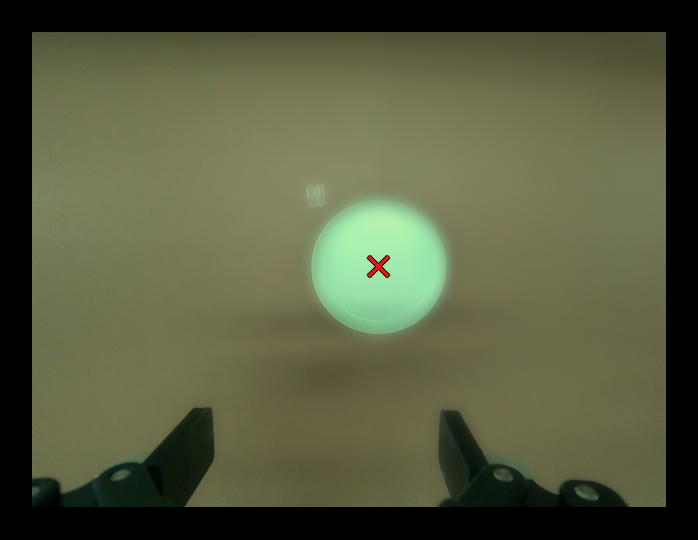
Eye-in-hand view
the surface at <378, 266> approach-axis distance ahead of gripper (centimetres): 38.1
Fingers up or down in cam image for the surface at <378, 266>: up
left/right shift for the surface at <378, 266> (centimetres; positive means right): +4.6
